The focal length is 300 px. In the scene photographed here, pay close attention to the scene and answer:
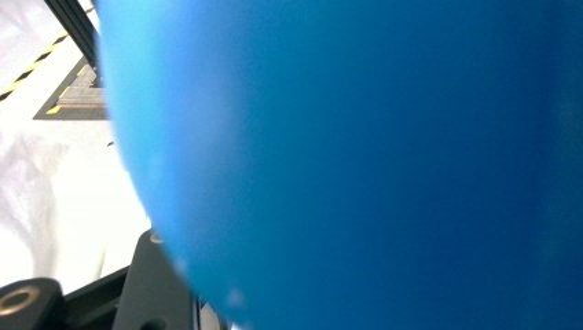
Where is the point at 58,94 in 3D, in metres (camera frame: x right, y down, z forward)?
(-1.237, -0.374, 1.577)

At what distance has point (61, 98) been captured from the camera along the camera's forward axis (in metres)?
1.55

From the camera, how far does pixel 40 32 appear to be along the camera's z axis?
6.860 ft

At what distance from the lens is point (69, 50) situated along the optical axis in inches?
73.45

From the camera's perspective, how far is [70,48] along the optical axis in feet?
6.14

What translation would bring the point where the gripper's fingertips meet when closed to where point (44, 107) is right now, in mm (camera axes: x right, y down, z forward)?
(-1262, -295, 1396)

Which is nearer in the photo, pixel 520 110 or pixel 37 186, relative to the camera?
pixel 520 110

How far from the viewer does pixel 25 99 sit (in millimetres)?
1573

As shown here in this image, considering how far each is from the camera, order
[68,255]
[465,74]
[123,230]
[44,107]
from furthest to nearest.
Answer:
[44,107] → [123,230] → [68,255] → [465,74]

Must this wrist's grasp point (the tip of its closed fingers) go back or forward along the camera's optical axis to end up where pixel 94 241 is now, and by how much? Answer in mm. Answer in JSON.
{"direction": "forward", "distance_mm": 215}

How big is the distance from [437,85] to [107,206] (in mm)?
417

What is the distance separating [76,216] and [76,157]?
0.342 feet

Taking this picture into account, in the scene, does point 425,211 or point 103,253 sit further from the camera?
point 103,253

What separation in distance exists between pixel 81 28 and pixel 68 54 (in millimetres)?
629

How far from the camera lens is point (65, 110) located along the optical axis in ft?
4.86

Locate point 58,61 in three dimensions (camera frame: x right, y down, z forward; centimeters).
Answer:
(-140.8, -62.6, 179.5)

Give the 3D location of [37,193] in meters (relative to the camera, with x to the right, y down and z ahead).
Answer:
(-0.279, 0.032, 0.326)

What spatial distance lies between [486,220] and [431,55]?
0.078ft

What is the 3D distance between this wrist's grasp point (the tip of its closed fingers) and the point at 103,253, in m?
0.31

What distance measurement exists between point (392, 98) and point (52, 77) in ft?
7.20

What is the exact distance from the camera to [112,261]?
12.68 inches

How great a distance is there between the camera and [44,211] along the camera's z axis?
317mm

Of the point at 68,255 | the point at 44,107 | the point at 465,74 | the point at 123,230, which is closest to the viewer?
the point at 465,74

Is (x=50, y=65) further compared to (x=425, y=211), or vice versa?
(x=50, y=65)

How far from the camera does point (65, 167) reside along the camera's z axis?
37.5cm

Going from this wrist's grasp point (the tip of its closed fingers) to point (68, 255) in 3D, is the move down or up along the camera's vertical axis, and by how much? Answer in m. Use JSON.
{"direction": "down", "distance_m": 0.085}
